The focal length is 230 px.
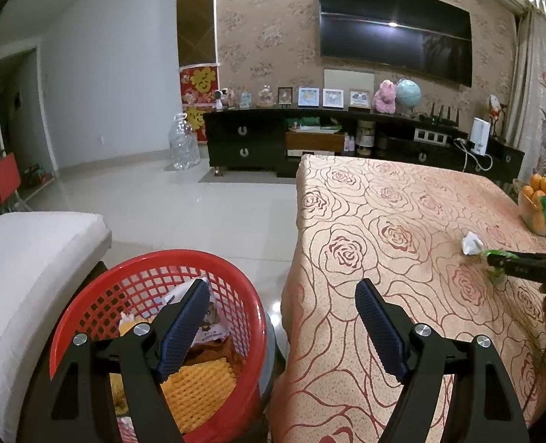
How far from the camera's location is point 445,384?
139 millimetres

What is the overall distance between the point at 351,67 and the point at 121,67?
2.031 m

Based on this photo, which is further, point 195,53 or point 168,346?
point 195,53

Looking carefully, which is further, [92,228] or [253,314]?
[92,228]

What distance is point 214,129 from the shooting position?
1.349m

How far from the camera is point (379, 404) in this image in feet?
0.465

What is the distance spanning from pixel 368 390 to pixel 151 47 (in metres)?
2.373

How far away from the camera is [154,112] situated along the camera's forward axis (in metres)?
1.769

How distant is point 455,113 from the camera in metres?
1.162

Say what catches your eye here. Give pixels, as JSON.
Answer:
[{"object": "red mesh basket", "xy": [155, 263]}]

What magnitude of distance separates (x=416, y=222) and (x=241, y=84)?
1677mm

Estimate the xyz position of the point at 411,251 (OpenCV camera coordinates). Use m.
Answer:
(0.205, 0.044, 0.305)

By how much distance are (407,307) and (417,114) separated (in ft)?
5.304

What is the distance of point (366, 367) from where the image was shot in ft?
0.577

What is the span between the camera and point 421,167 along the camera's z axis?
58.9 cm

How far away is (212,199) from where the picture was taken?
4.269 ft

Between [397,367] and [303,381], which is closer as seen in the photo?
[397,367]

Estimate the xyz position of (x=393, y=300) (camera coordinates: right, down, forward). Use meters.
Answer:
(0.140, 0.093, 0.237)
